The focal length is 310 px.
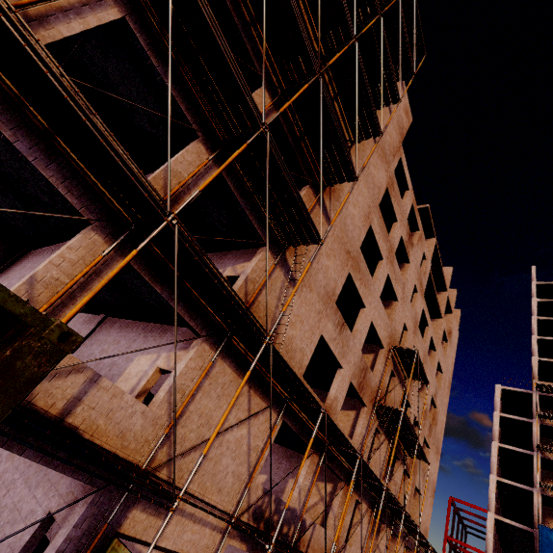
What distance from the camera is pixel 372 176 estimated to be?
18.5m

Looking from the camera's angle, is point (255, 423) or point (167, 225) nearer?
point (167, 225)

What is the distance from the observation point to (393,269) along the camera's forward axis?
2107cm

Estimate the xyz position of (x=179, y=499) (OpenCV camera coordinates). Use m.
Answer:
(-1.92, 4.45, 6.02)

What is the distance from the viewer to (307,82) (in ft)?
35.9

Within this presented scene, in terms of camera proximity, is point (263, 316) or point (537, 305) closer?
point (263, 316)

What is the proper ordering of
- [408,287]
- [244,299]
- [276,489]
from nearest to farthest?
[244,299]
[276,489]
[408,287]

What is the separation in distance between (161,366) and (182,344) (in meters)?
0.89

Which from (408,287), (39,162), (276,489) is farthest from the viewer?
(408,287)

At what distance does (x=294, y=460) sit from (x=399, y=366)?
9759mm

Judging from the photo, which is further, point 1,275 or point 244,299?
point 1,275

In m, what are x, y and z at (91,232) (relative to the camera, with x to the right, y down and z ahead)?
(-3.92, -0.92, 6.55)

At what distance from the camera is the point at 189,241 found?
639cm

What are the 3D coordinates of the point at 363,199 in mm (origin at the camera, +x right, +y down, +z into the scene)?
(4917, -4280, 17437)

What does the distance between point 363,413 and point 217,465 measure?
35.5 feet

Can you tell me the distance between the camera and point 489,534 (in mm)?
32526

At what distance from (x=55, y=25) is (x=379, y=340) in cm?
1913

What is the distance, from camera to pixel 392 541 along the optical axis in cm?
2195

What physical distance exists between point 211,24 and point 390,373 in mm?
20892

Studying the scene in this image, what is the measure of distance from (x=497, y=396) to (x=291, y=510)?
42.7 meters

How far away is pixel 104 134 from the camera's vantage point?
17.0 ft

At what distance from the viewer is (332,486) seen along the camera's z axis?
15.6 m

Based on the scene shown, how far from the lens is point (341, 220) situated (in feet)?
50.3
